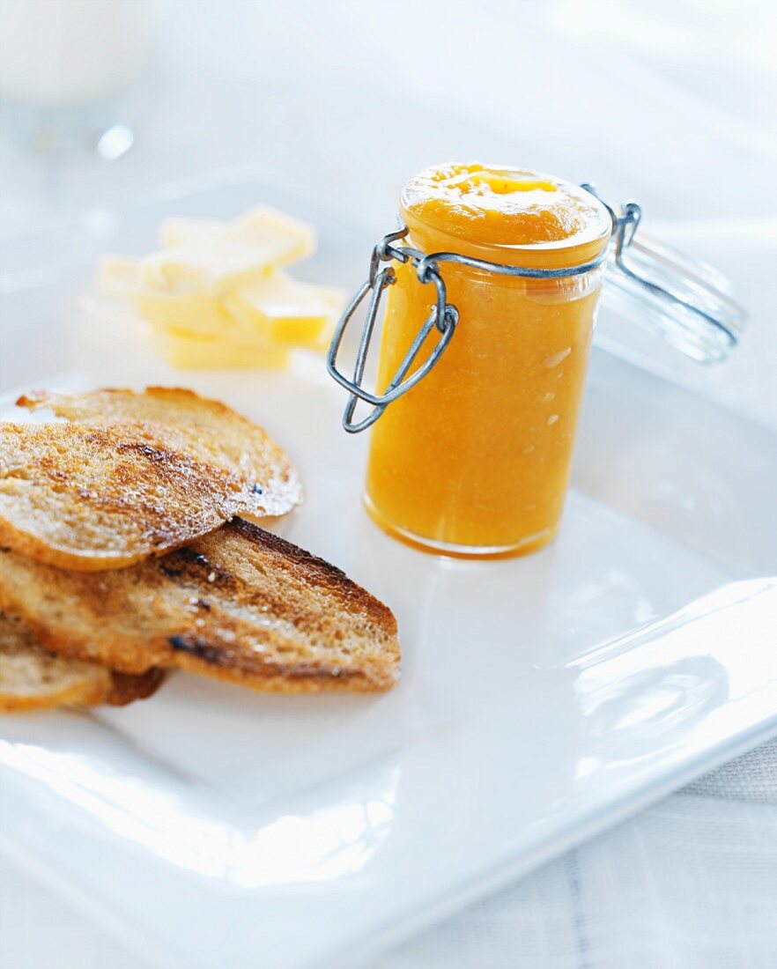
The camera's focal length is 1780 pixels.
### In this picture, how far from the camera is the metal wire clamp at pixel (x=448, y=311)? Use metres.
Its depth is about 0.396m.

### In this picture, how far from the camera is the butter slice at pixel (x=229, y=255)? Use metres.
Its depth is about 0.506m.

### In this picture, how far from the camera is the toasted bread crust at pixel (x=195, y=439)? Use metres.
Its depth is about 0.442m.

### In this picture, how far from the camera is the glass jar at pixel (x=486, y=354)? Use metres.
Its depth is about 0.402m.

### length the butter slice at pixel (x=229, y=255) please
Use metres.
0.051m, roughly.

### Tell me how long the metal wire clamp at pixel (x=448, y=311) is, end to end. Use metres.
About 0.085m, I think.

